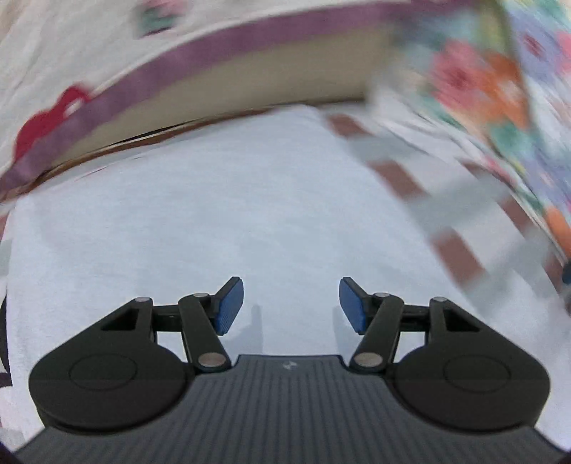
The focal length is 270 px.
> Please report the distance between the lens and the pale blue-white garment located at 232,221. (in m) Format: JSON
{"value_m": 0.279}
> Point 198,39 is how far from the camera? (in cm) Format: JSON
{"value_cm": 26.7}
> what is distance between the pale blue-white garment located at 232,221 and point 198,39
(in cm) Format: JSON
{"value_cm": 24.0}
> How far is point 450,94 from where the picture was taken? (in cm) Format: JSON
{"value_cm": 42.3}
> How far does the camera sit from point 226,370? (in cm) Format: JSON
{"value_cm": 5.7}
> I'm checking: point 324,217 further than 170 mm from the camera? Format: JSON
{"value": true}
